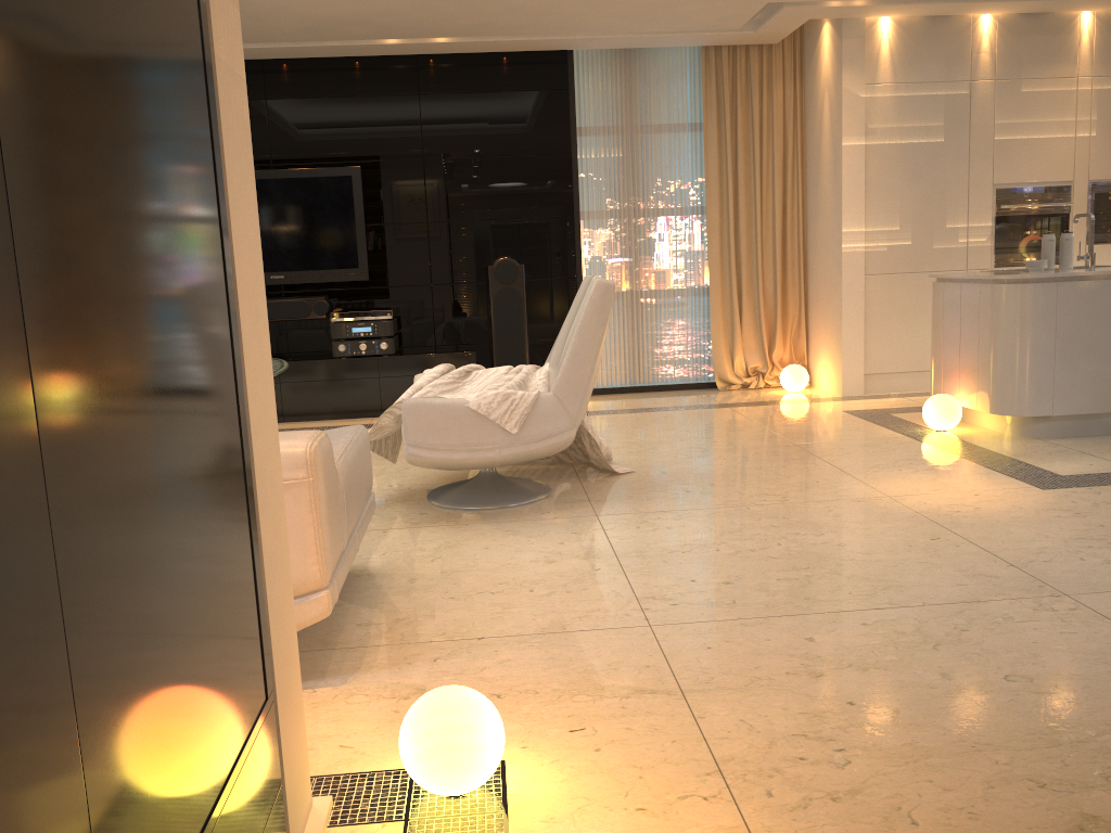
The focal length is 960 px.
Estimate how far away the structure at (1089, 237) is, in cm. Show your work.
Edge pixels: (1087, 211), (1086, 270)
Actual size ≈ 33.3 cm
Size in the image = sqrt((1087 - 1086)^2 + (270 - 211)^2) = 59 px
Distance = focal length * actual size / size in the image = 960 * 33.3 / 59 = 541.8 cm
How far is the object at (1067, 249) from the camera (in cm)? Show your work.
Edge pixels: (1065, 231), (1065, 271)
Actual size ≈ 22.4 cm
Size in the image = 271 - 231 = 40 px
Distance = focal length * actual size / size in the image = 960 * 22.4 / 40 = 537.6 cm
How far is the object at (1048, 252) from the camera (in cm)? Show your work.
Edge pixels: (1049, 232), (1047, 271)
Actual size ≈ 22.0 cm
Size in the image = sqrt((1049 - 1047)^2 + (271 - 232)^2) = 39 px
Distance = focal length * actual size / size in the image = 960 * 22.0 / 39 = 541.5 cm
